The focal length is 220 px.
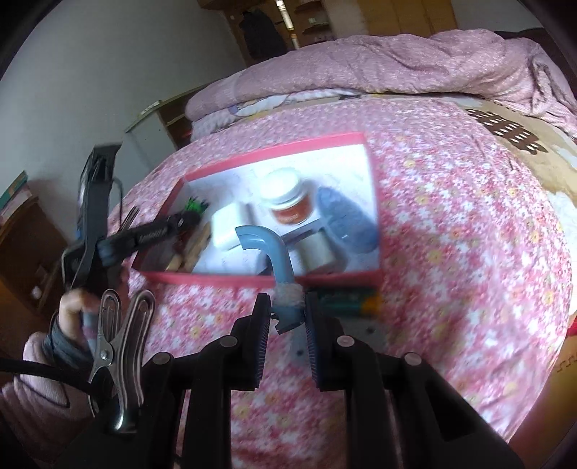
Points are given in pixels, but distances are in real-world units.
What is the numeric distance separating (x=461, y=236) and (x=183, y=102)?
5.918ft

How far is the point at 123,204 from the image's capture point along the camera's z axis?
17.61 inches

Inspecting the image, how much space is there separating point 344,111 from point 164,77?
2.01m

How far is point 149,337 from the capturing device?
20.3 cm

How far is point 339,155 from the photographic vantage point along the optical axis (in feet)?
0.84

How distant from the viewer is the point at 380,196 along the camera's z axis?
8.16 inches

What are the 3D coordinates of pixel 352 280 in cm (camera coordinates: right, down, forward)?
(4.4, 2.6, 15.0)

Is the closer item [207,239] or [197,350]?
[197,350]

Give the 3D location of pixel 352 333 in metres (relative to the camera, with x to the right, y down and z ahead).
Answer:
(0.044, 0.063, 0.140)

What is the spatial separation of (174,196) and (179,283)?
0.16m

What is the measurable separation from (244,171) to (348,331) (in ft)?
0.83

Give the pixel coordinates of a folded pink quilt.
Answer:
(396, 61)

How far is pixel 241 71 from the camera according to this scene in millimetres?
738

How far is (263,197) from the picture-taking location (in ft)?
0.66

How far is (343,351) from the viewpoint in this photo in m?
0.07

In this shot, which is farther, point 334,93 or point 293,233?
point 334,93

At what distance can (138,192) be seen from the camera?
483 mm

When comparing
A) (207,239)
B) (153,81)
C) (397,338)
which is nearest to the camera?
(397,338)
